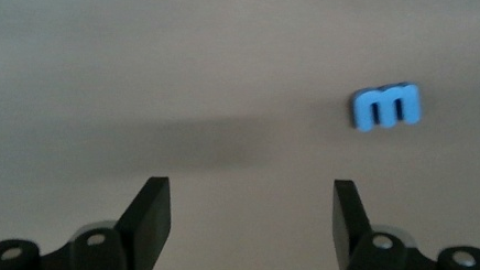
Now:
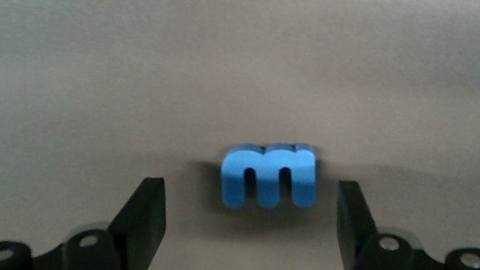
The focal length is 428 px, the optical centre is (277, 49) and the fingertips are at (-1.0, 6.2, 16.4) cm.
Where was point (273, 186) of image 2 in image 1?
[390, 112]
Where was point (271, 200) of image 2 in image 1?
[389, 121]
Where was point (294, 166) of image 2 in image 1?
[404, 97]
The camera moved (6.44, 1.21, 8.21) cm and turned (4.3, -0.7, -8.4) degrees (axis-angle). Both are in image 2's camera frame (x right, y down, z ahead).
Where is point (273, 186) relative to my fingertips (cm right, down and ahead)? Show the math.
In image 1: (390, 112)
Lens distortion: small
With the camera's turn undone = (390, 112) rotated by (-4.3, 0.7, 8.4) degrees = (384, 162)
Disparity in x = 384 − 273 = 111 px
Pixels from centre = 384 − 277 = 107 px
Depth = (focal length × move right − pixels from centre × move ahead) ÷ disparity = (428 × 6.44 − 107 × 8.21) ÷ 111 = (2756.32 − 878.47) ÷ 111 = 1877.85 ÷ 111 = 16.9 cm
Right of the camera = (x − centre x) × depth ÷ focal length = (273 − 277) × 16.9 ÷ 428 = -0.2 cm
Down from the camera = (y − centre y) × depth ÷ focal length = (186 − 49) × 16.9 ÷ 428 = 5.4 cm
From the fingertips = (right, down, depth) − fingertips = (-0.2, 5.4, 16.9) − (-1.0, 6.2, 16.4) = (0.8, -0.8, 0.5) cm
Between the fingers? maybe
